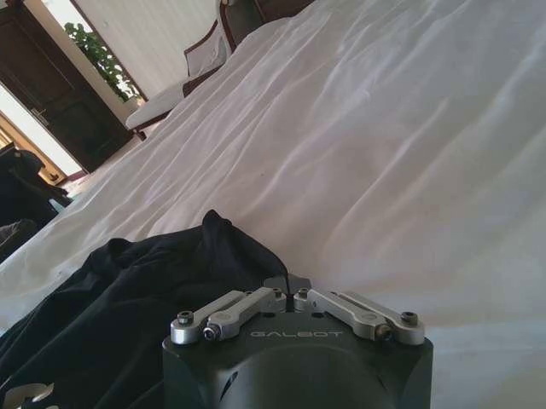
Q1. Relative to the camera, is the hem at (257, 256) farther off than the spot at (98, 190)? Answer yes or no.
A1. No.

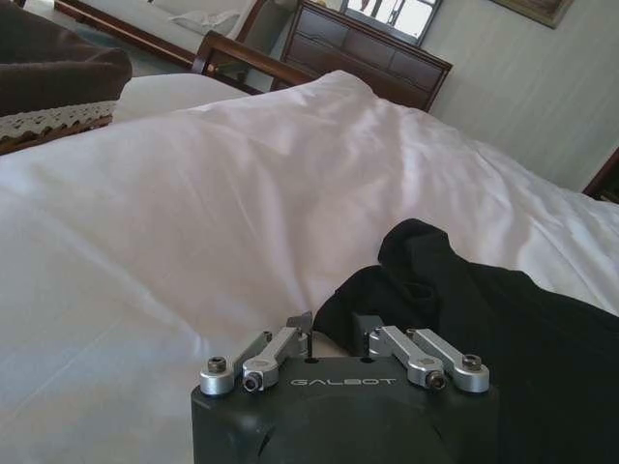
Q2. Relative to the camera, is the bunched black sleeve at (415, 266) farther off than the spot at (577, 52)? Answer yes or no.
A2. No.

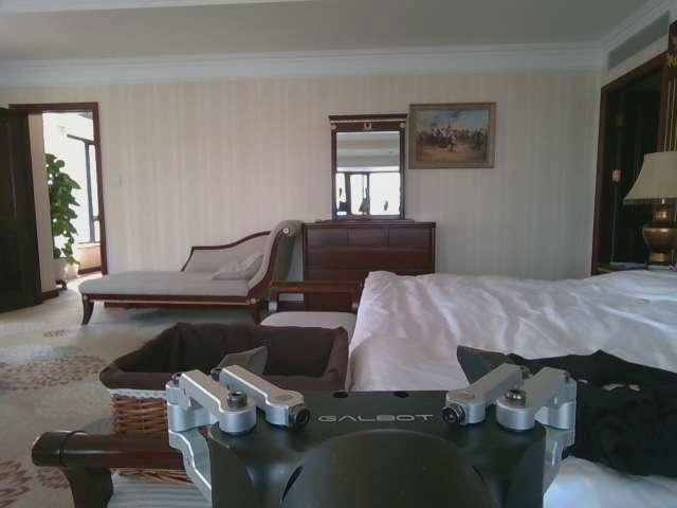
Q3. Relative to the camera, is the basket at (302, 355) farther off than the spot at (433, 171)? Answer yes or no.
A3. No.

